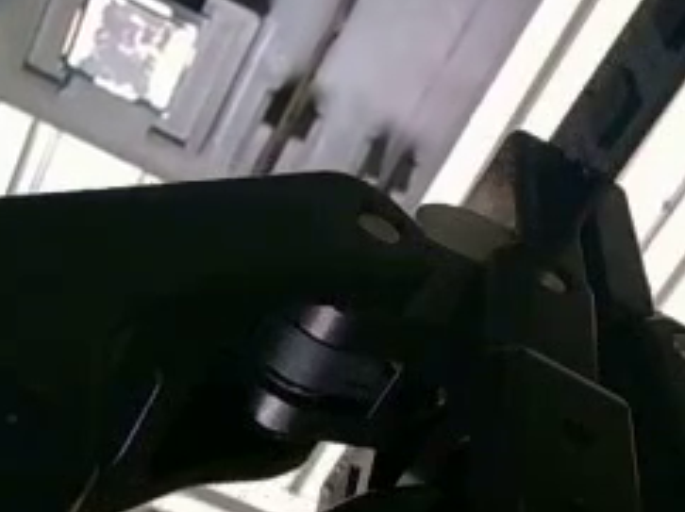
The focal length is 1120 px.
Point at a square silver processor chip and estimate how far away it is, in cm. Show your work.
Location: (134, 43)
Opposite edges: (76, 15), (187, 71)
Apparent span = sqrt((187 - 76)^2 + (71 - 15)^2) = 124 px
Physical span: about 3.7 cm
Distance = focal length * physical span / apparent span = 1120 * 3.7 / 124 = 33.4 cm
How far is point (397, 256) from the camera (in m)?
0.11
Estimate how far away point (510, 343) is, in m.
0.10
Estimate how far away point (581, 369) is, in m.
0.10
